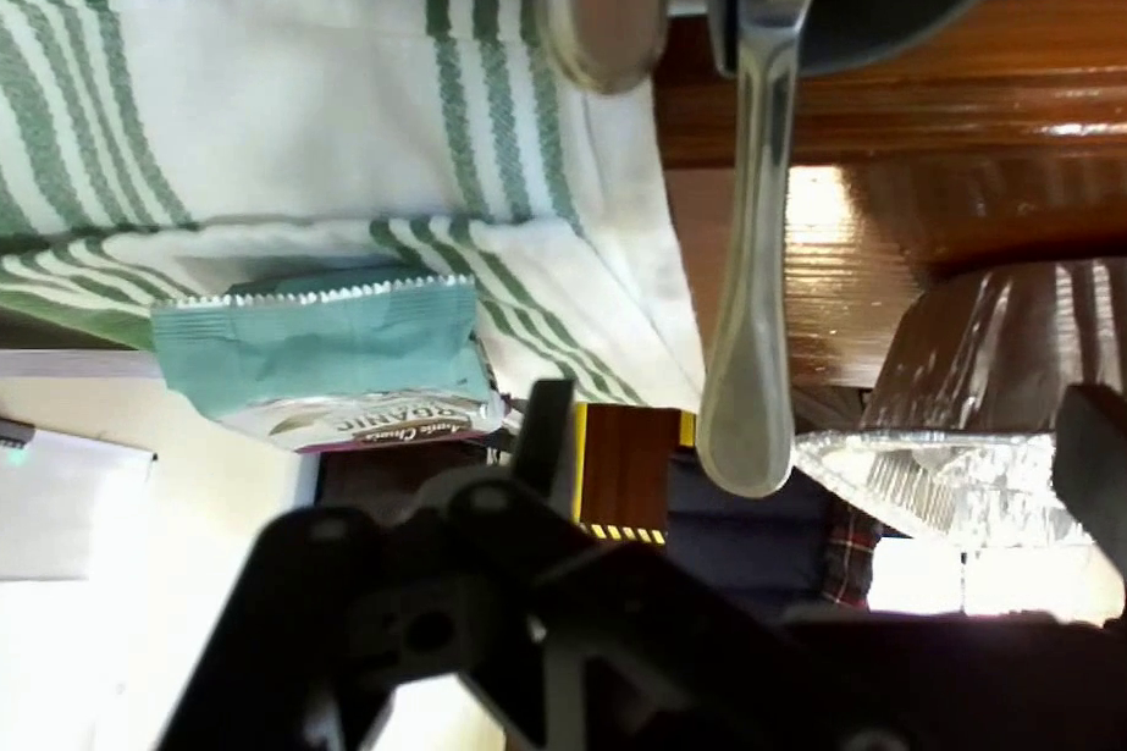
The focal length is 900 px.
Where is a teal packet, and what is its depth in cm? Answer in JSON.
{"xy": [331, 348], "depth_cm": 25.8}
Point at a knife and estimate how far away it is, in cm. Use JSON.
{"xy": [760, 238], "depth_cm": 16.7}
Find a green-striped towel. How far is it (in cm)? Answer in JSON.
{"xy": [307, 81], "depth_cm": 23.1}
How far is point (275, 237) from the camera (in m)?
0.259
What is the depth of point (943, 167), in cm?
22.9
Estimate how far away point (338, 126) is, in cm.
23.7
